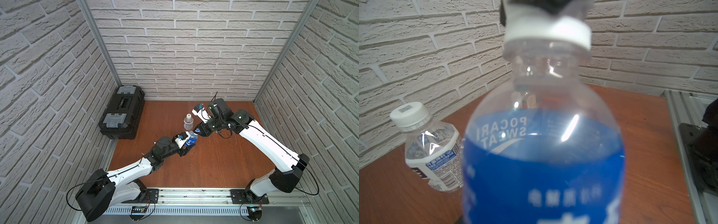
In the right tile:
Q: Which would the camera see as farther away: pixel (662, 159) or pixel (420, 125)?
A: Pixel (662, 159), by depth.
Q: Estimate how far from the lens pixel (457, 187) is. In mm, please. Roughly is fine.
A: Close to 186 millimeters.
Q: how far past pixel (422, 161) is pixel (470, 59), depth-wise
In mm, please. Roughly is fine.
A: Pixel (470, 59) is 421 millimeters farther back.
